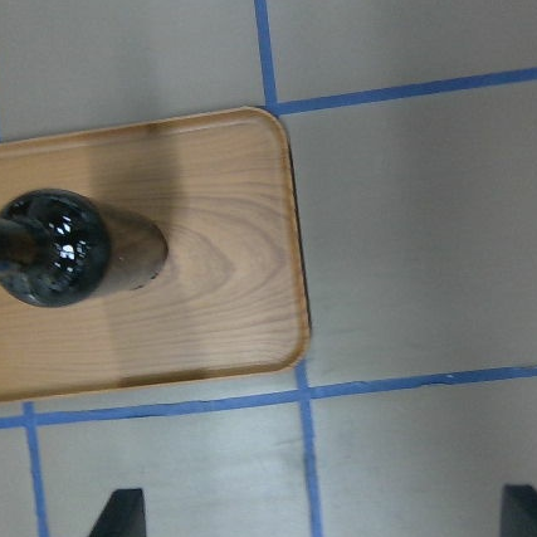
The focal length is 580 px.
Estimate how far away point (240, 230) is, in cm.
48.9
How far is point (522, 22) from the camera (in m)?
0.467
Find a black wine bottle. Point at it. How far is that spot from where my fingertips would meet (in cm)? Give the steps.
Where the fingertips would meet: at (318, 500), depth ≈ 16.0 cm
Black wine bottle: at (59, 250), depth ≈ 32.3 cm
Ahead = object depth - fingertip depth = 32.3 - 16.0 = 16.3 cm
Right of the fingertips ≈ -13.2 cm
Down from the fingertips ≈ -7.9 cm
Straight-line distance = √(ahead² + right² + down²) = √(16.3² + (-13.2)² + (-7.9)²) = 22.4 cm
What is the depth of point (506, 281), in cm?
48.0
